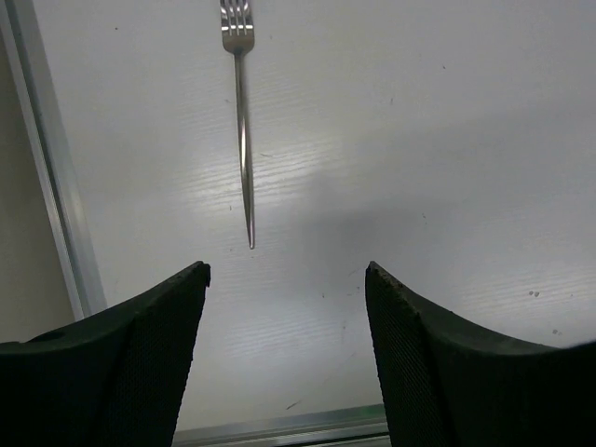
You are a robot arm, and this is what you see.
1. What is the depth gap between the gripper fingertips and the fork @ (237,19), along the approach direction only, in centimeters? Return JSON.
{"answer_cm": 24.2}
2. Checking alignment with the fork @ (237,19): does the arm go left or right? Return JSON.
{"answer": "left"}
